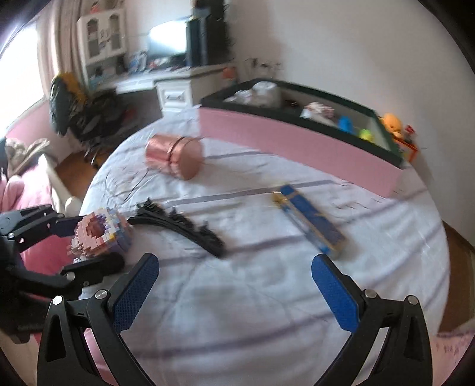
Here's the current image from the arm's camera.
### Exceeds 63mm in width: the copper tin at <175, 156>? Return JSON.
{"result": false}

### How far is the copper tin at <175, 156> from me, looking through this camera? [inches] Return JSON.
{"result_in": 6.3}

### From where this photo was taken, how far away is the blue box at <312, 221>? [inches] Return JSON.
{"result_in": 5.3}

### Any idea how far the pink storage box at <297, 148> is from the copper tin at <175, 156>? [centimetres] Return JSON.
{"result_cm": 13.3}

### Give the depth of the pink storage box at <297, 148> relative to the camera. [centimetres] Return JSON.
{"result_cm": 19.6}

